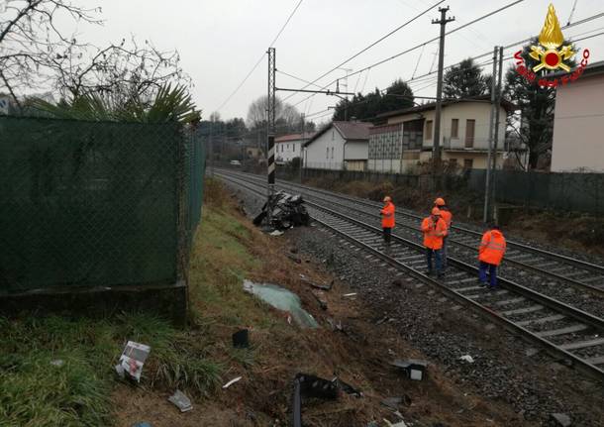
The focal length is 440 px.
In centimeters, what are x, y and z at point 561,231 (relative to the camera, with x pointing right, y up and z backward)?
(930, -64, -1580)

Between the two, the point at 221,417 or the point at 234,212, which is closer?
the point at 221,417

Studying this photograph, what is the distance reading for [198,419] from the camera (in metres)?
3.28

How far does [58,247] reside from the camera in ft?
13.6

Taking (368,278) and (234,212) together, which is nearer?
(368,278)

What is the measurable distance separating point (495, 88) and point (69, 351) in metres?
17.7

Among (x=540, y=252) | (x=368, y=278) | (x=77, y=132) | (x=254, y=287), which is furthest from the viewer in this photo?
(x=540, y=252)

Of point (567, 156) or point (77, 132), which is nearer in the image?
point (77, 132)

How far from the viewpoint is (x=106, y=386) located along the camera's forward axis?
330cm

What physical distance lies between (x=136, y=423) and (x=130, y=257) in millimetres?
1745

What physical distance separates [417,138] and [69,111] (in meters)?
39.1

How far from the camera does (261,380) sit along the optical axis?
398 cm

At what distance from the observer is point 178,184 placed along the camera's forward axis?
4.49 m

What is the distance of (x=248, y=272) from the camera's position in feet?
25.0

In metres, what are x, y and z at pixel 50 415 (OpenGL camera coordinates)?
(-1.56, -1.25, -2.74)

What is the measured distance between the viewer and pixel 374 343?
675 centimetres

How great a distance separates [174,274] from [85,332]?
3.15 feet

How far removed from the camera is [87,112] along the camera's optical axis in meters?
4.65

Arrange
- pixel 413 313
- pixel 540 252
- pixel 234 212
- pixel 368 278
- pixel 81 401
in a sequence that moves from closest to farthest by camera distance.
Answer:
pixel 81 401, pixel 413 313, pixel 368 278, pixel 540 252, pixel 234 212

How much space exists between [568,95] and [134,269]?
23.3 meters

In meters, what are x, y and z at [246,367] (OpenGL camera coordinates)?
(-0.52, -1.42, -4.08)

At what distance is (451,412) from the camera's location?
190 inches

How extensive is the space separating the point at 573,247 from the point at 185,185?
13886 millimetres
